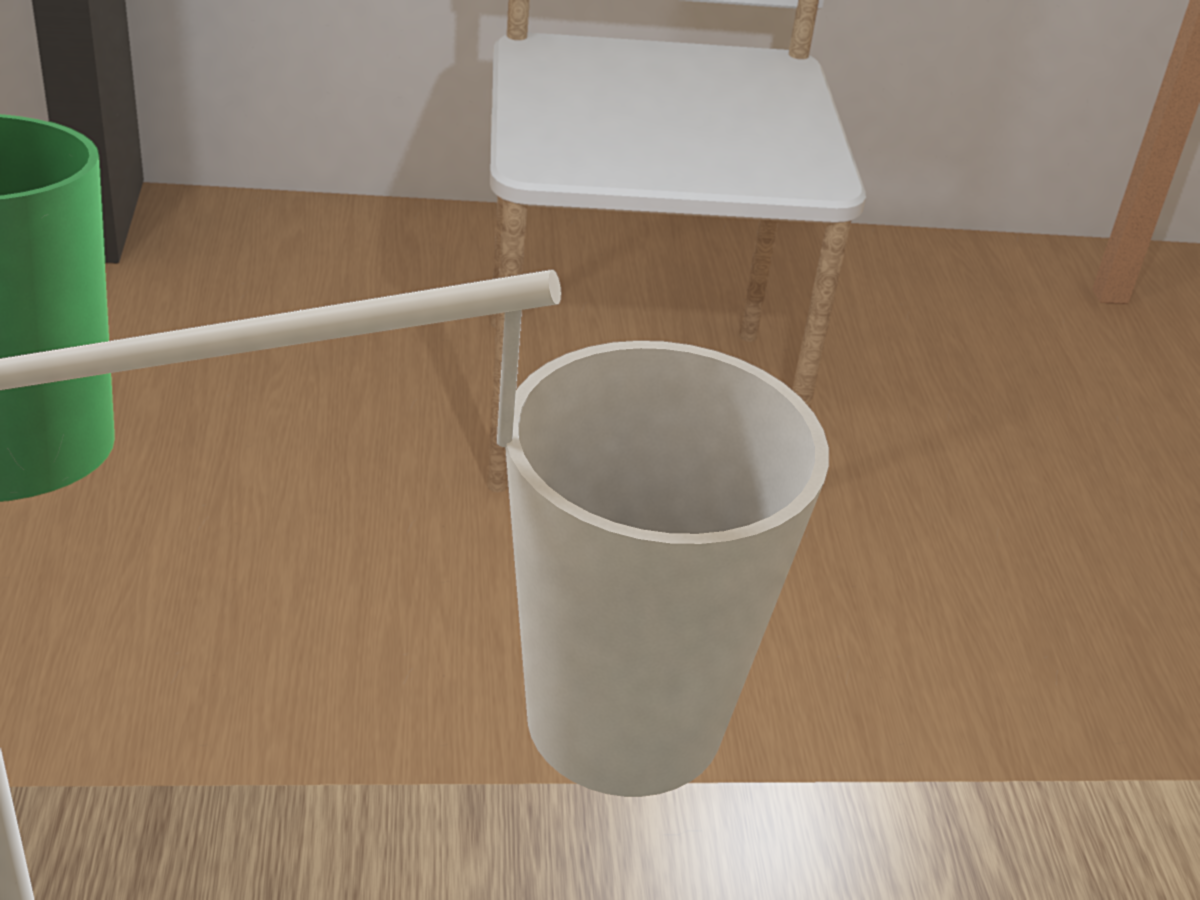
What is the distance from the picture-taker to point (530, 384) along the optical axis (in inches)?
13.85

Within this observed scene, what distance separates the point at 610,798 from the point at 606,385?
0.467 metres

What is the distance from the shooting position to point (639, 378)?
371 millimetres

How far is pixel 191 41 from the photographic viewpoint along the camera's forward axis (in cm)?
245.0

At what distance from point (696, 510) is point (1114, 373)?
2.168 metres

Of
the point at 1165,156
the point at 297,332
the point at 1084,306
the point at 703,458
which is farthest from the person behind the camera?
the point at 1084,306

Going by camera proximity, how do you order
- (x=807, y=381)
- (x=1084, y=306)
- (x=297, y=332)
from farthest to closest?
(x=1084, y=306), (x=807, y=381), (x=297, y=332)

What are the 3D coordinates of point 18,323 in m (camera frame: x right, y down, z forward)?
(-0.196, -0.043, 0.529)

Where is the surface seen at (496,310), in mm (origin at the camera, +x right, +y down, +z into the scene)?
(-21, -28, 312)

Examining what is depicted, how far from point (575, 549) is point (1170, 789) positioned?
61.6 centimetres

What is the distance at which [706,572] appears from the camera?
12.68 inches

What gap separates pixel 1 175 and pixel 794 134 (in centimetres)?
145.4

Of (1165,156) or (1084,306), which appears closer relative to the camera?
(1165,156)

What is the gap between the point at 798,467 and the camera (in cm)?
35.3

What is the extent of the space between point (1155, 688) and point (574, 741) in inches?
65.85

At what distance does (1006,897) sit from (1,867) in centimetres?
49.5

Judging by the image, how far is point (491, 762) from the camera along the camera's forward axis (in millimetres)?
1706

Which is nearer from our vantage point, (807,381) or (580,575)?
(580,575)

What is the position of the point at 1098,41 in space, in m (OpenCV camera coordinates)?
(0.798, -0.654, 2.513)

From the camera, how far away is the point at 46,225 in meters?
0.521

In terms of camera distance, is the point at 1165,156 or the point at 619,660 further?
the point at 1165,156

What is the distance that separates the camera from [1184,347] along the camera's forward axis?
8.160ft

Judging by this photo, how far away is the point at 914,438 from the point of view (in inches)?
87.98
